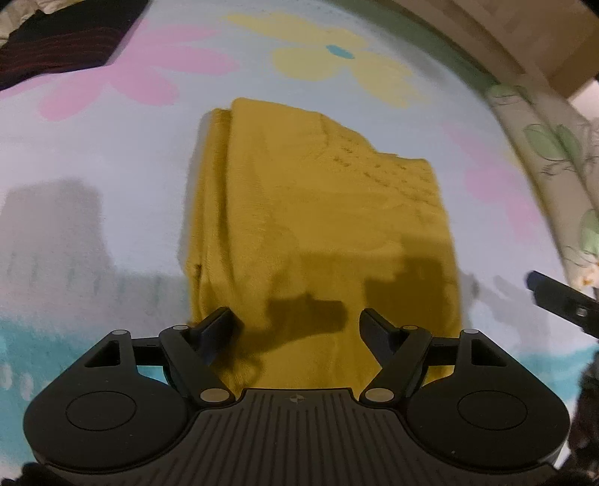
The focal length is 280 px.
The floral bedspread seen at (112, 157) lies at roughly 14.7 cm from the camera.
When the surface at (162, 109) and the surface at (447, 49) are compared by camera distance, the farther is the surface at (447, 49).
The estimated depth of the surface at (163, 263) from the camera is 13.7 cm.
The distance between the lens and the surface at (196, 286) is 13.9 cm.
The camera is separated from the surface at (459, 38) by 62.2 cm.
